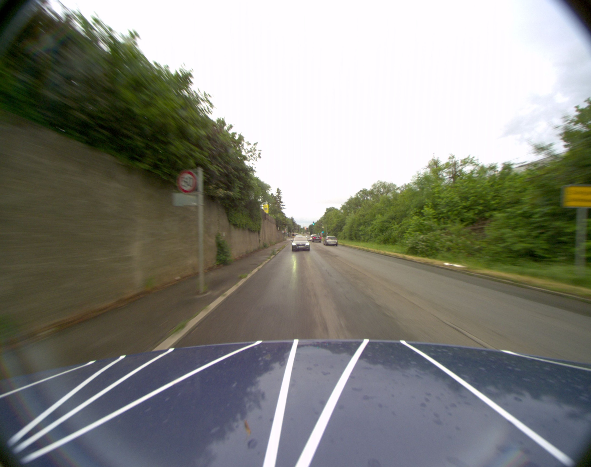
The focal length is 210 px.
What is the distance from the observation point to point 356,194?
2140 inches

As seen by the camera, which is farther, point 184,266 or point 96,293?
point 184,266

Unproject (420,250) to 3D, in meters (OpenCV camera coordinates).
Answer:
(8.66, 1.04, 14.49)

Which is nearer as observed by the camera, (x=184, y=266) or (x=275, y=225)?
(x=184, y=266)

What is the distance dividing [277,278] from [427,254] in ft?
38.0

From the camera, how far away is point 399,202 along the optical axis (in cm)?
2473

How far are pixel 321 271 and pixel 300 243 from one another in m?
10.8

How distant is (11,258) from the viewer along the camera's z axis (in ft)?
9.76

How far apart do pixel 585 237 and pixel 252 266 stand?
13.0 metres

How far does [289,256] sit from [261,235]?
7.72 metres

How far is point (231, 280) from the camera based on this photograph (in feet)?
24.3

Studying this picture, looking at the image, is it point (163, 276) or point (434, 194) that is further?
point (434, 194)

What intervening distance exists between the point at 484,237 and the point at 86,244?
17.1 metres

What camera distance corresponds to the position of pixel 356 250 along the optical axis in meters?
20.2

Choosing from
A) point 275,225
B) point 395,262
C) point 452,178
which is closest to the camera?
point 395,262

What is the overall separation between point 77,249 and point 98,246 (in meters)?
0.40

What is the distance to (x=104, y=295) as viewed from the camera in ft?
14.1

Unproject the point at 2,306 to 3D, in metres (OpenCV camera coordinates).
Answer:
(-4.02, 0.96, 2.84)

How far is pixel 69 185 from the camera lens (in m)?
3.81

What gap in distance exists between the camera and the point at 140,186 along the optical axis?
5.55 meters

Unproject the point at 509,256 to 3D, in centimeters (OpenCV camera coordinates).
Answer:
(992, 96, 969)

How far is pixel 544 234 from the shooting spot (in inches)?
346

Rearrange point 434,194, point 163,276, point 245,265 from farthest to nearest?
point 434,194
point 245,265
point 163,276
